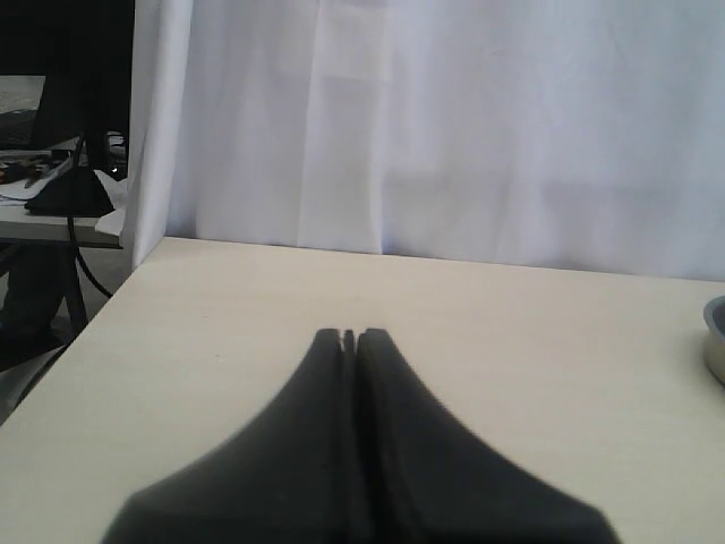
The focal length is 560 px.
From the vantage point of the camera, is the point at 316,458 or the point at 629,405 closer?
the point at 316,458

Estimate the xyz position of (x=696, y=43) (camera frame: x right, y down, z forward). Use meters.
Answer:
(0.349, -0.211, 0.586)

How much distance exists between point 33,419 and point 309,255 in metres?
0.351

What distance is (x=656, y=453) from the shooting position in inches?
15.72

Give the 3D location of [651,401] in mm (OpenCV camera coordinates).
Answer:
(235, 125, 454)

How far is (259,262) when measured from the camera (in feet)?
2.181

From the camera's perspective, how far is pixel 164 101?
0.615m

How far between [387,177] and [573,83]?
227 mm

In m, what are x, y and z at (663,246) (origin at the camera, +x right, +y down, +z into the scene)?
(0.364, 0.000, 0.677)

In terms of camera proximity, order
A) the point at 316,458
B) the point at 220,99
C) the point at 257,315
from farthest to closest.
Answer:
1. the point at 220,99
2. the point at 257,315
3. the point at 316,458

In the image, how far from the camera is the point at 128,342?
1.647 ft

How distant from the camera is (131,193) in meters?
0.667

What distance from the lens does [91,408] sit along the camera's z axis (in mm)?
424

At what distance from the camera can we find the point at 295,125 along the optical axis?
642mm

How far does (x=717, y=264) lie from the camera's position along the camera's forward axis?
2.230 feet

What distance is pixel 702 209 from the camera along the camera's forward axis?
25.72 inches

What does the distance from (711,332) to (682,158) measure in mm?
238

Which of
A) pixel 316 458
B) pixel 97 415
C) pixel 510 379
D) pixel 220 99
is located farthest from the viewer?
pixel 220 99

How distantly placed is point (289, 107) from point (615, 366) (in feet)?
1.405

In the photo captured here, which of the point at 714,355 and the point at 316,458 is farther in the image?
the point at 714,355

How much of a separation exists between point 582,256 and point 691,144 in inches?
6.70

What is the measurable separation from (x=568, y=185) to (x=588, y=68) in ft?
0.430
